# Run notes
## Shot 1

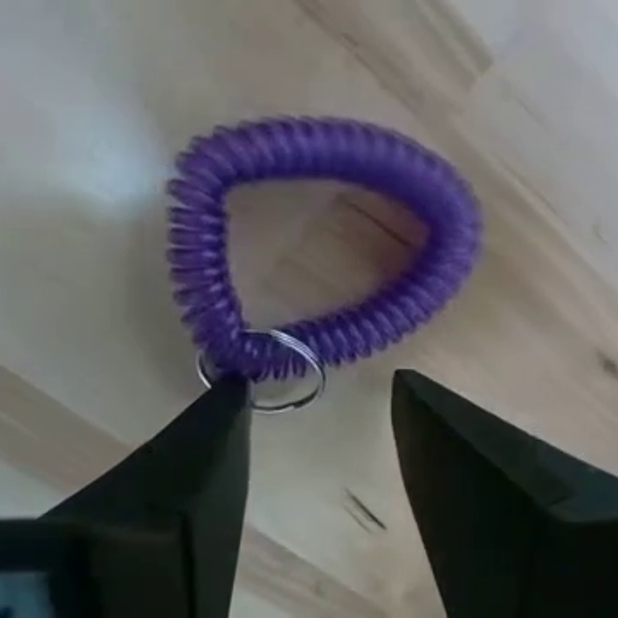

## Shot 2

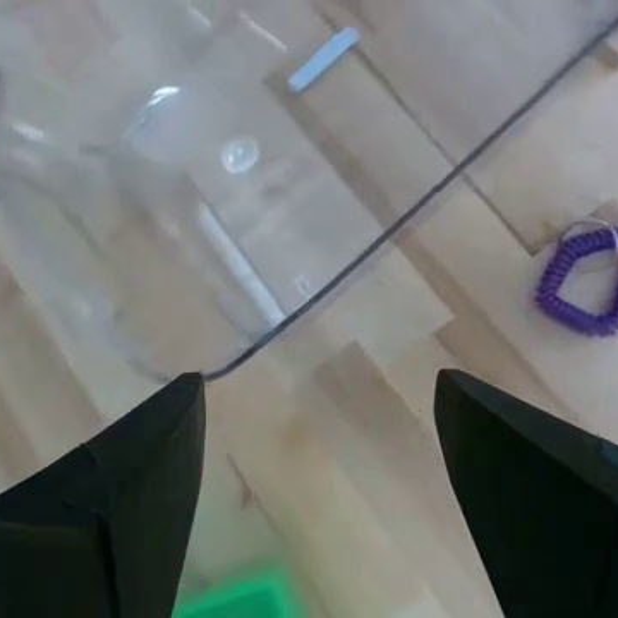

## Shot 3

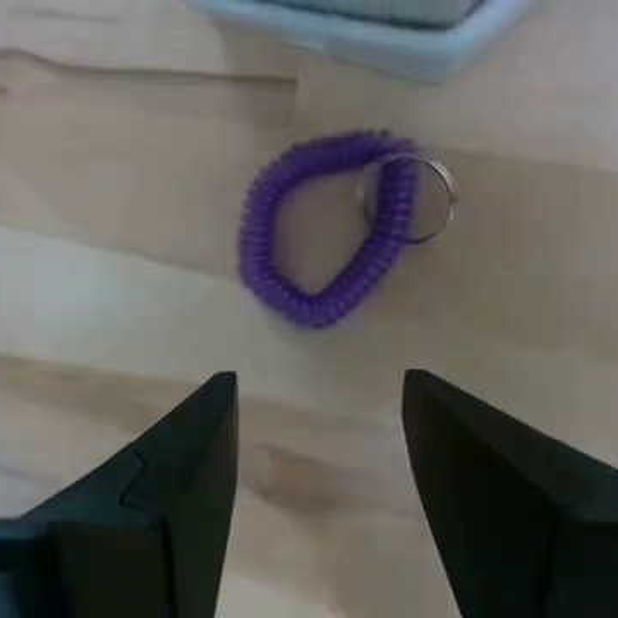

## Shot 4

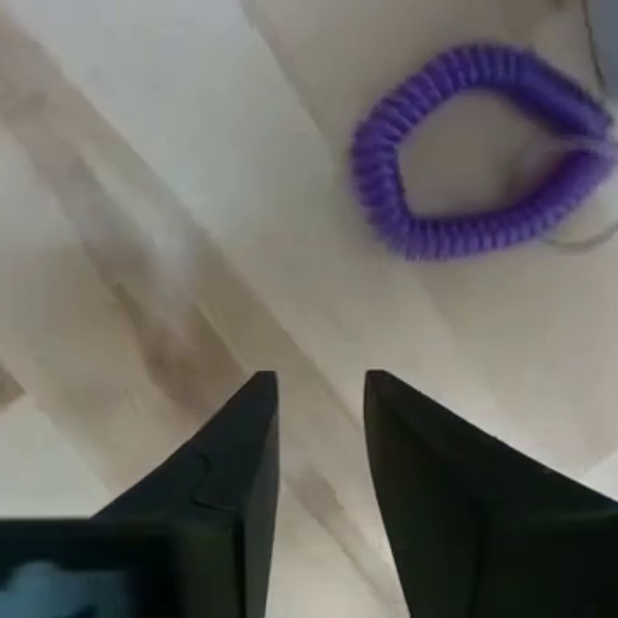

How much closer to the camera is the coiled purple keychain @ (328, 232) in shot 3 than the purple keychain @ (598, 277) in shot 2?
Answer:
99 mm
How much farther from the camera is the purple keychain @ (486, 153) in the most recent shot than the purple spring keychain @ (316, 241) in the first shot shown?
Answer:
21 mm
